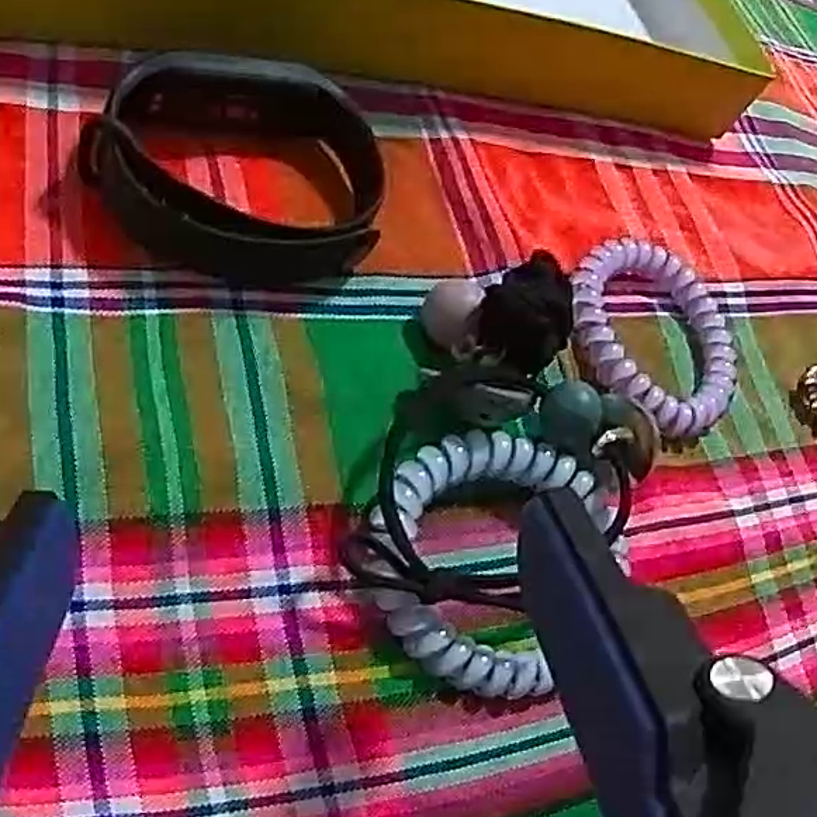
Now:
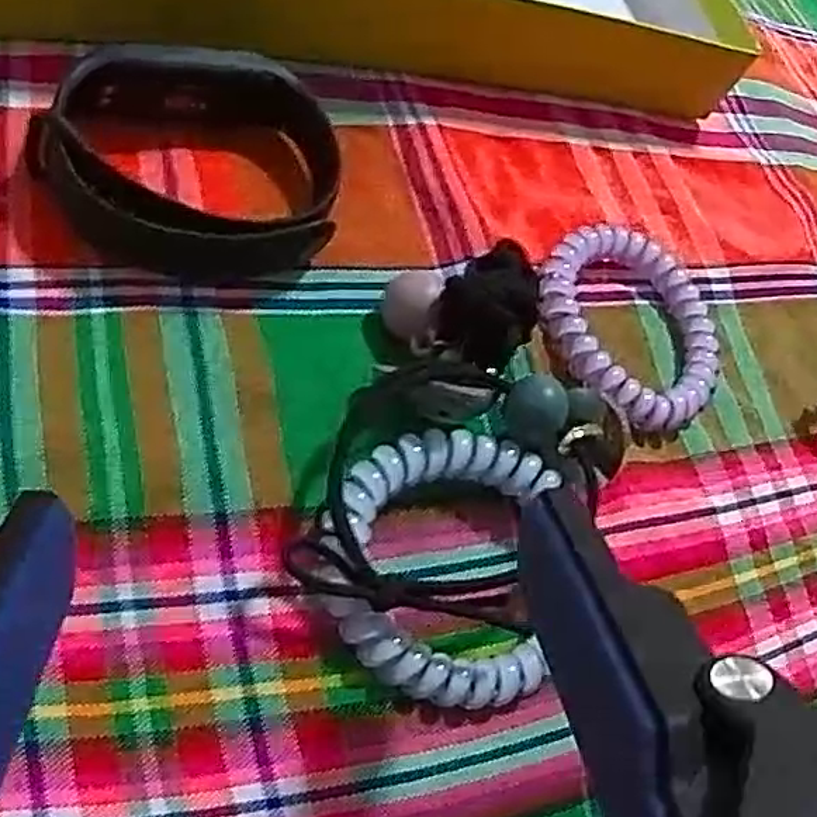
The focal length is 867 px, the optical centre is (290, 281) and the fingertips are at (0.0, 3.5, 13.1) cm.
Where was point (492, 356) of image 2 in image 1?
[530, 362]
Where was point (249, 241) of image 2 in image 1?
[297, 247]
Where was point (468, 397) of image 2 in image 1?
[509, 400]
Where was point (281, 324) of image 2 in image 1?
[327, 328]
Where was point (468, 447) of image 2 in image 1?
[507, 449]
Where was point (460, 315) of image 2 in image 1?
[499, 322]
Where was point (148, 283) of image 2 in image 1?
[199, 285]
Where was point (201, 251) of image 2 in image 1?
[252, 255]
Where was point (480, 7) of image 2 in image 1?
[510, 25]
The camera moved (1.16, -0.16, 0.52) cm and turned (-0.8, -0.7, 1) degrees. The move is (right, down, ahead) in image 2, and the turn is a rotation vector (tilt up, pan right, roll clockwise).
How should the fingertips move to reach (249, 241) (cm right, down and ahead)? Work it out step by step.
In image 1: (297, 247)
Lens distortion: small
Corrected for the turn = (297, 247) rotated by (0.8, 0.7, -1) degrees = (307, 235)
Shift in x = 307 - 249 = 58 px
Pixels from centre = 307 - 290 = 17 px
Depth = (focal length * move right - pixels from centre * move ahead) / shift = (867 * 1.16 - 17 * 0.52) / 58 = (1005.72 - 8.84) / 58 = 996.88 / 58 = 17.2 cm
Right of the camera = (x - centre x) * depth / focal length = (249 - 290) * 17.2 / 867 = -0.8 cm
Down from the camera = (y - centre y) * depth / focal length = (241 - 281) * 17.2 / 867 = -0.8 cm
Offset = (right, down, depth) - fingertips = (-0.8, -0.8, 17.2) - (0.0, 3.5, 13.1) = (-0.8, -4.3, 4.1) cm
Between the fingers? no
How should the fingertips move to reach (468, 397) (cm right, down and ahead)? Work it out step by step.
In image 1: (509, 400)
Lens distortion: small
Corrected for the turn = (509, 400) rotated by (0.8, 0.7, -1) degrees = (522, 384)
Shift in x = 522 - 468 = 54 px
Pixels from centre = 522 - 290 = 232 px
Depth = (focal length * move right - pixels from centre * move ahead) / shift = (867 * 1.16 - 232 * 0.52) / 54 = (1005.72 - 120.64) / 54 = 885.08 / 54 = 16.4 cm
Right of the camera = (x - centre x) * depth / focal length = (468 - 290) * 16.4 / 867 = 3.4 cm
Down from the camera = (y - centre y) * depth / focal length = (397 - 281) * 16.4 / 867 = 2.2 cm
Offset = (right, down, depth) - fingertips = (3.4, 2.2, 16.4) - (0.0, 3.5, 13.1) = (3.4, -1.3, 3.3) cm
Between the fingers? no
